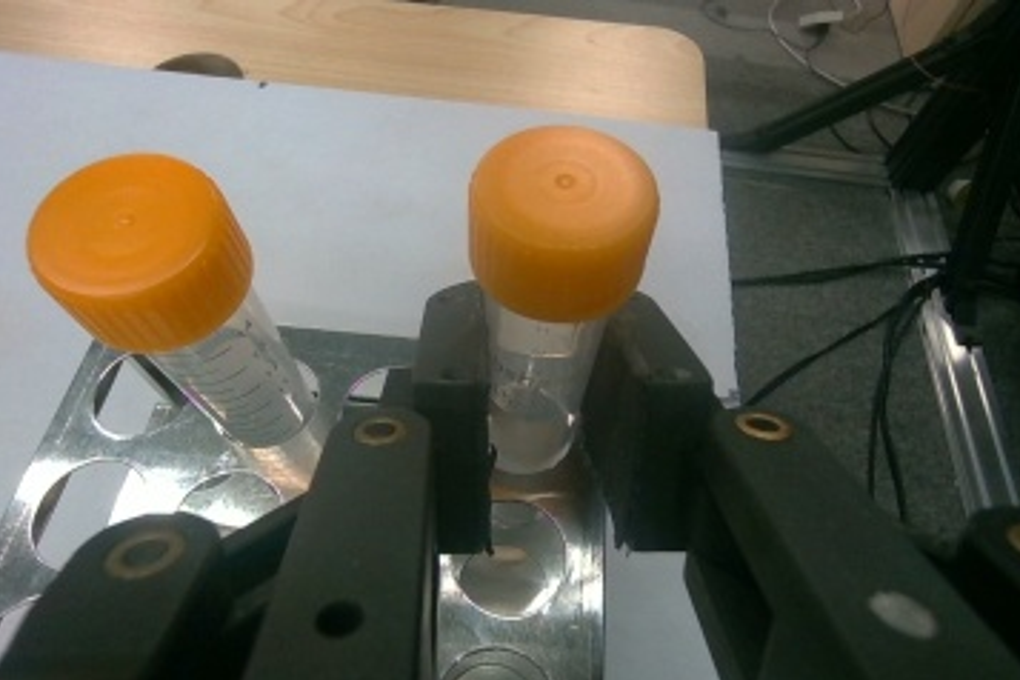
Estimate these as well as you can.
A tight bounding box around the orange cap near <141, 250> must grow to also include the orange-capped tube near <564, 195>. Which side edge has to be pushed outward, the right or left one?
right

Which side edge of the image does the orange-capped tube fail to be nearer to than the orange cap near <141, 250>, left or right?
left

